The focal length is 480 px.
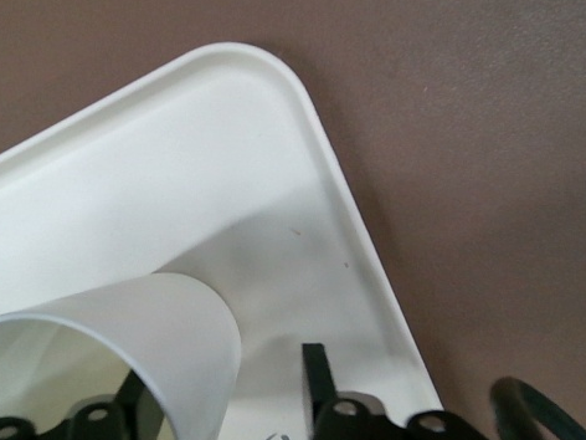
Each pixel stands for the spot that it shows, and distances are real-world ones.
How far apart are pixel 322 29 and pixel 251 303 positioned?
0.11m

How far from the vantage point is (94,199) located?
195 mm

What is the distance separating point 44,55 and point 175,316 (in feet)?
0.43

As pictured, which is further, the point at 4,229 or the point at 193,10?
the point at 4,229

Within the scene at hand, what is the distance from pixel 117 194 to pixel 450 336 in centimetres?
14.0

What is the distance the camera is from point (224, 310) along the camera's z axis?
0.19 metres

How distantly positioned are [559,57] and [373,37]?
62 millimetres

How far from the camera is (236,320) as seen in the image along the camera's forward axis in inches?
7.54

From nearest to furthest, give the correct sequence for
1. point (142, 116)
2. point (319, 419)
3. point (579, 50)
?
point (319, 419) < point (579, 50) < point (142, 116)

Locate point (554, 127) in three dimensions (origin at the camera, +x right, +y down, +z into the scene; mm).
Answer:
(89, -32, 166)

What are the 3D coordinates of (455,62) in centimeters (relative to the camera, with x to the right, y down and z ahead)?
(5.7, -5.5, 16.9)

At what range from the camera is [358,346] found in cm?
18.5

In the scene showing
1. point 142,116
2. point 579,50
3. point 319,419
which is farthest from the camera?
point 142,116

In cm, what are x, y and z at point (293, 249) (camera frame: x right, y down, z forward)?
(0.0, 1.1, 18.4)

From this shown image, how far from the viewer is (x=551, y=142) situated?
0.17 metres

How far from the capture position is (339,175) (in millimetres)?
173

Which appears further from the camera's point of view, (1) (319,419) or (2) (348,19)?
(2) (348,19)

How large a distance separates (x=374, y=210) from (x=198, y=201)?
68mm

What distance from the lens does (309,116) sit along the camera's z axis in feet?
0.56

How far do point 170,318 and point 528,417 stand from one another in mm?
93

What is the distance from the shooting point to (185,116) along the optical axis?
183 mm

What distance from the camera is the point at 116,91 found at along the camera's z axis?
0.589 ft

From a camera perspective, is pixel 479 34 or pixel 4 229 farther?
pixel 4 229
